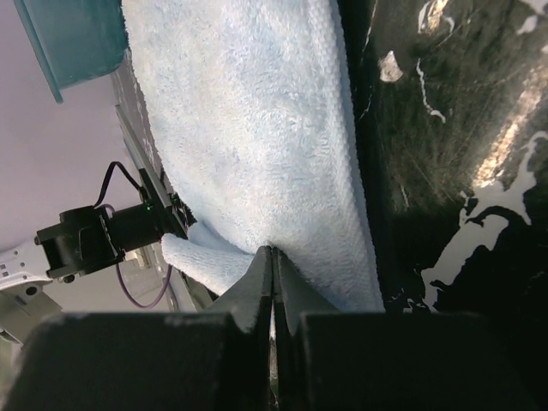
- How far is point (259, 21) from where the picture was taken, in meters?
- 0.097 metres
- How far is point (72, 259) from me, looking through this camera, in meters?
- 0.415 metres
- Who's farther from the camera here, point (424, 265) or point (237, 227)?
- point (237, 227)
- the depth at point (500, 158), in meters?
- 0.063 metres
